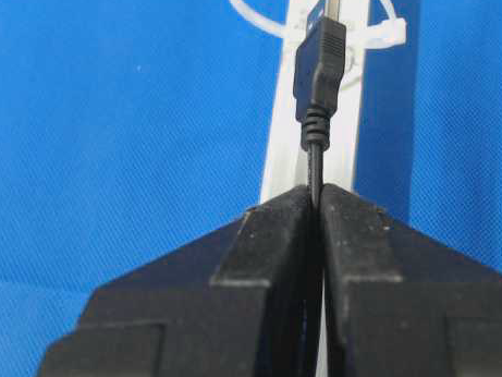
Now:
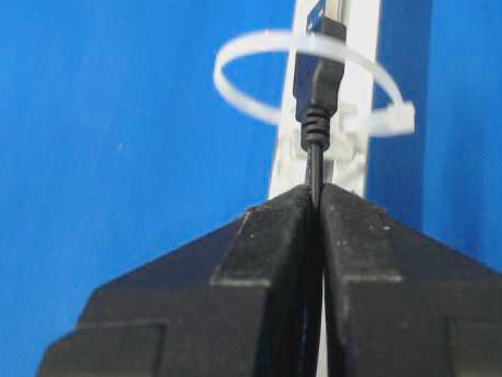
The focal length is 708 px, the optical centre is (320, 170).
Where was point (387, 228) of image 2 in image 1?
on the gripper
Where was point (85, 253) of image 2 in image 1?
[107, 160]
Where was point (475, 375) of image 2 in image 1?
on the gripper
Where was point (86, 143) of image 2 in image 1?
[107, 64]
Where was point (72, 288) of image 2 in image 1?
[95, 189]
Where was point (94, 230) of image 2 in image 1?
[114, 140]
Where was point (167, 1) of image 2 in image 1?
out of view
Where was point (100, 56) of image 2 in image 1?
out of view
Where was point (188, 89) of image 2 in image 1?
[200, 18]
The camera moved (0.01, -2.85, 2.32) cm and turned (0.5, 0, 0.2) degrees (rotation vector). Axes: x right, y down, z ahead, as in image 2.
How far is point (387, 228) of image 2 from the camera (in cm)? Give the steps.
Same point in image 1: it moves with the camera, so can't triangulate
Depth ≈ 11.8 cm
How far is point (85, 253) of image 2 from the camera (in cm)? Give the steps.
Same point in image 1: (107, 160)
Lens distortion: small
Corrected for the turn = (107, 160) rotated by (-0.5, 0, -0.2) degrees = (107, 167)
Parallax in y = 167 - 253 = -86 px
Pixels from centre = 167 - 170 = -3 px
Depth = (focal length * move down - pixels from centre * move ahead) / parallax = (708 * (-2.85) - (-3) * 2.32) / (-86) = (-2017.8 - (-6.96)) / (-86) = -2010.84 / (-86) = 23.4 cm
